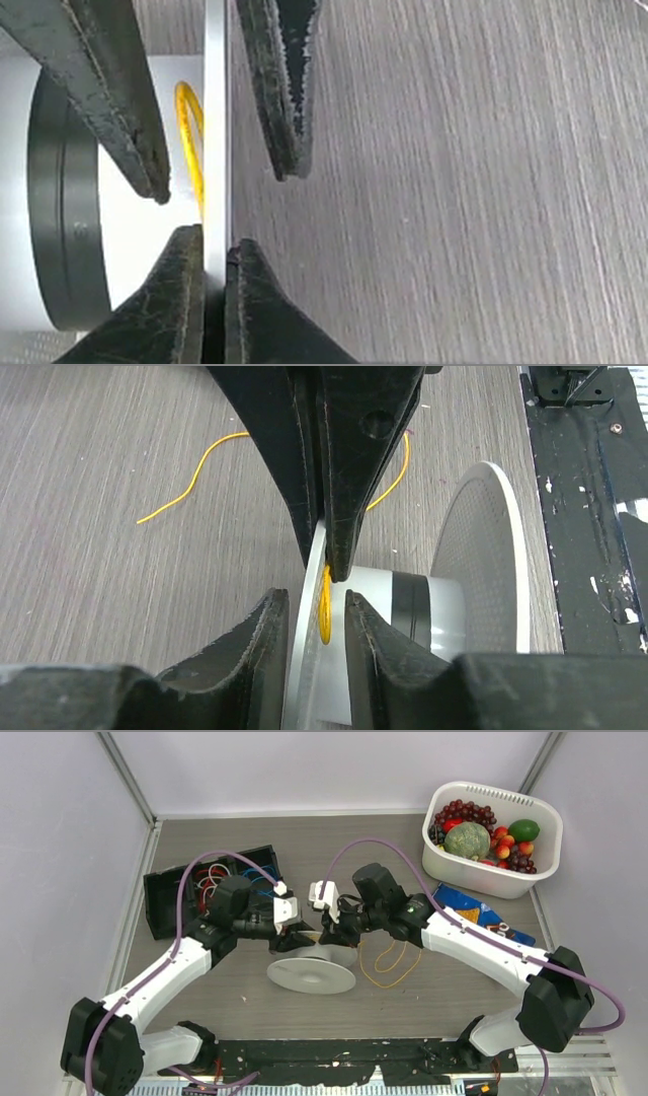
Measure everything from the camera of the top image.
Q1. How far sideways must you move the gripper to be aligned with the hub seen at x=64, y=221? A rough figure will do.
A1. 4 cm to the left

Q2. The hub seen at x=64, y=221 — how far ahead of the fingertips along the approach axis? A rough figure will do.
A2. 2 cm

